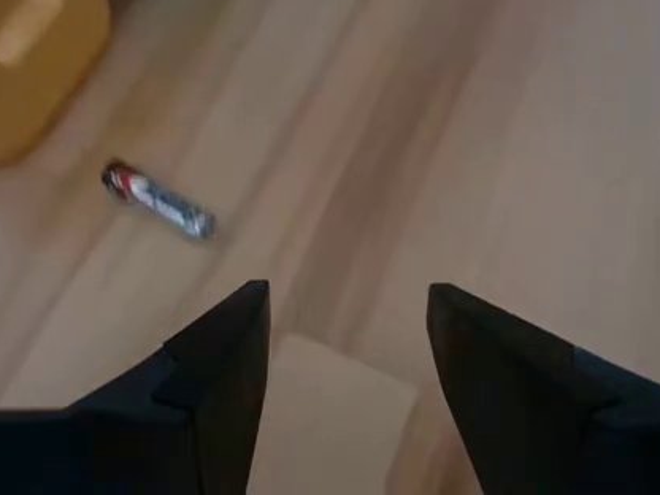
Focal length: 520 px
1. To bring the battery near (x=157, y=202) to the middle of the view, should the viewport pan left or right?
Left.
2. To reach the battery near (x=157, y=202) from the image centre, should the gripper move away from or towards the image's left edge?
Towards.
